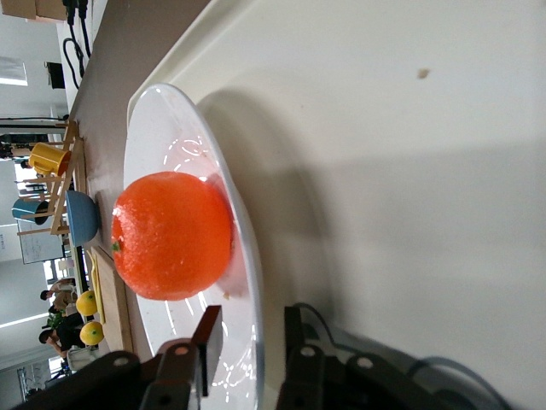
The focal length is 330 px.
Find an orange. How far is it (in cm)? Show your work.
Location: (171, 222)
Opposite edges: (171, 172), (171, 300)
Size in the image = 300 - 172 = 128 px
Real size ~ 6.9 cm
Distance from the camera = focal length * real size / size in the image = 330 * 6.9 / 128 = 17.8 cm
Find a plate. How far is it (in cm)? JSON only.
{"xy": [169, 137], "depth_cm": 22.0}
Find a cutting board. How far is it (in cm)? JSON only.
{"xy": [116, 326], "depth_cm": 63.1}
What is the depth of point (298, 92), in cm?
13.6
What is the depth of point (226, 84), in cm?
18.4
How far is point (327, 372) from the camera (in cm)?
11.3
